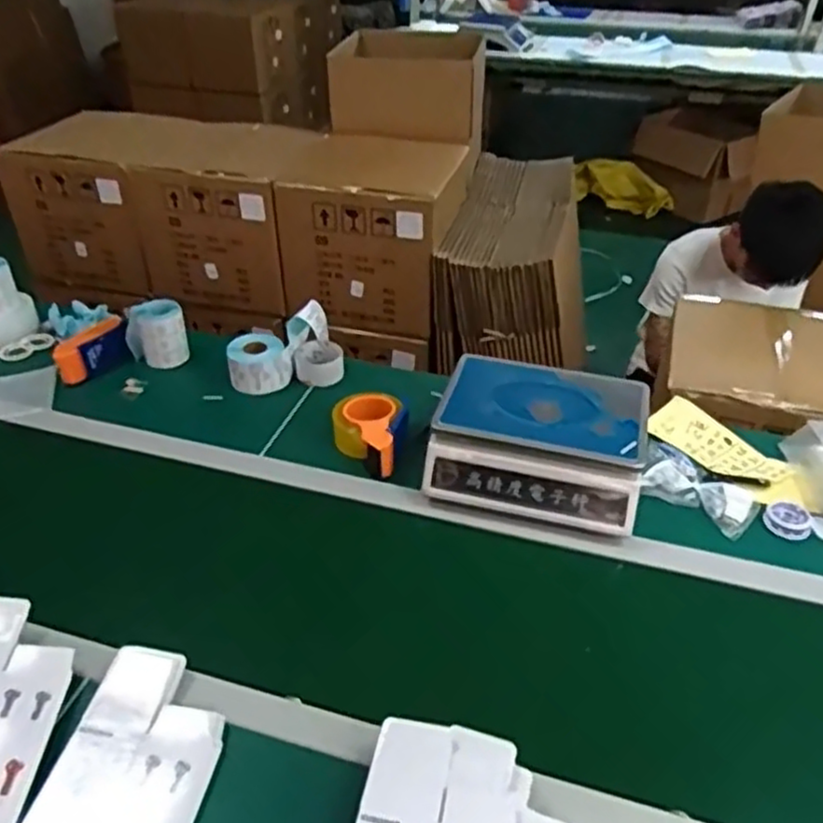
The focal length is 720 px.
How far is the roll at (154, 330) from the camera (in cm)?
129.1
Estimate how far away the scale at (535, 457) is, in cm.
101.6
